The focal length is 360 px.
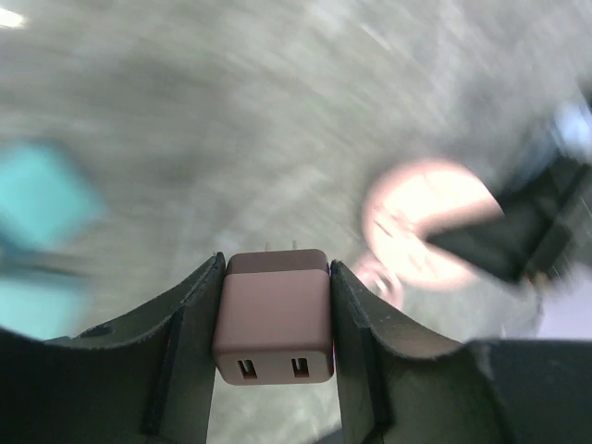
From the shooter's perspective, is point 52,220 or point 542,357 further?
point 52,220

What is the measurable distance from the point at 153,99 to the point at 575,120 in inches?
23.65

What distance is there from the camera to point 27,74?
0.16 metres

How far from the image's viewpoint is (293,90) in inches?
9.57

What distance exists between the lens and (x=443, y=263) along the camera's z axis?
28.7cm

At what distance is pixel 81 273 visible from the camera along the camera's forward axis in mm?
203

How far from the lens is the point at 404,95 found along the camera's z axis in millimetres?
307

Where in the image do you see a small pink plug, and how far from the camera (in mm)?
(275,314), 116 mm

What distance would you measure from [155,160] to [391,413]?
18.7cm

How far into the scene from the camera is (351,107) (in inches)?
10.94

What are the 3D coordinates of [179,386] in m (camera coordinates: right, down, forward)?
(-0.026, 0.037, 0.082)

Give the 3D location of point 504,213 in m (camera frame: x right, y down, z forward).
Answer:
(0.150, -0.008, 0.256)

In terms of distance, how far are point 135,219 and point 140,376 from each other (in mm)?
167

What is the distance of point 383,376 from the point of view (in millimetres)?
60

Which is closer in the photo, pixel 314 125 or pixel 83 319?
pixel 83 319

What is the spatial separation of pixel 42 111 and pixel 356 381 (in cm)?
18.1

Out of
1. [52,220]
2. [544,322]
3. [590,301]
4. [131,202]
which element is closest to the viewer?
[52,220]

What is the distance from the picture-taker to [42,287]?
172mm
